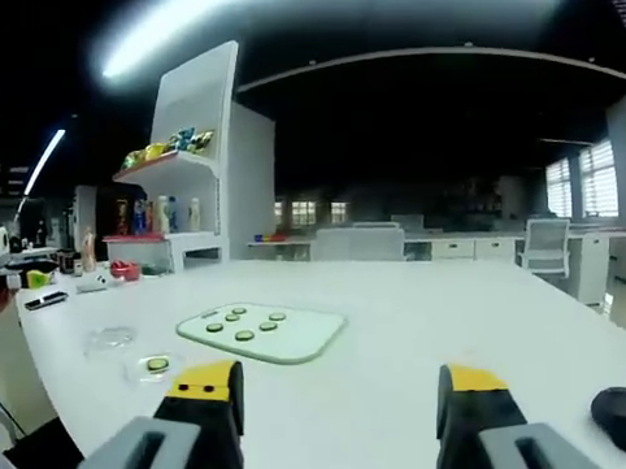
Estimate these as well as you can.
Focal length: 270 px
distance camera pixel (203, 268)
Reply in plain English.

The camera depth at pixel (203, 268) is 1.19 m.

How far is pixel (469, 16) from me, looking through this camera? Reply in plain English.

Pixel (469, 16) appears at a camera distance of 1.67 m.

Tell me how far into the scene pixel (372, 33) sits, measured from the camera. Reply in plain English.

In camera coordinates, pixel (372, 33) has a depth of 2.24 m.

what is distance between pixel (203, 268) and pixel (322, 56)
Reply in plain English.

distance from pixel (203, 268) to pixel (322, 56) is roughly 2.73 m

